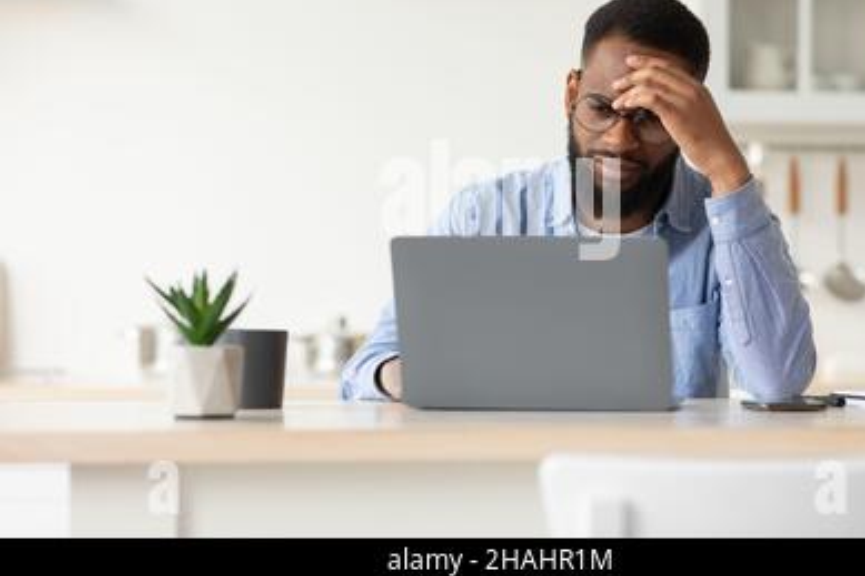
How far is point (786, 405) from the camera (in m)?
3.887
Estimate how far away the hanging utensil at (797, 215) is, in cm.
808.6
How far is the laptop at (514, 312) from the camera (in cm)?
358.2
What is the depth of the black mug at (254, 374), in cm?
382.0
